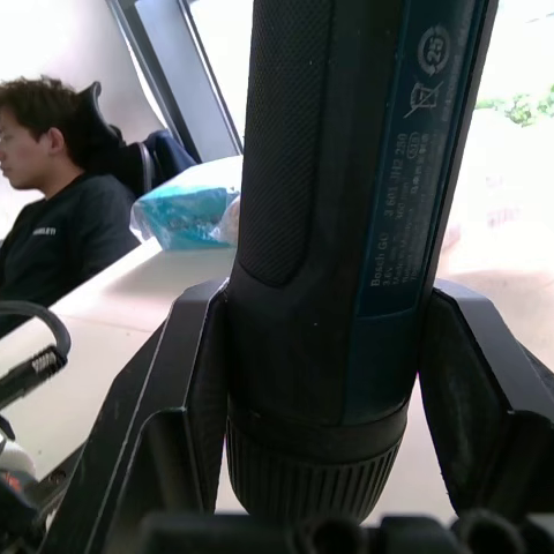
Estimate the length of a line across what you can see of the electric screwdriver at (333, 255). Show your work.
Actual size ~ 3.2 cm
Edges: (238, 246), (435, 265)
Apparent size = sqrt((435 - 238)**2 + (265 - 246)**2) = 198 px
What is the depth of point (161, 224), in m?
0.682
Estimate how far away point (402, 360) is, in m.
0.077
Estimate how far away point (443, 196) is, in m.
0.066
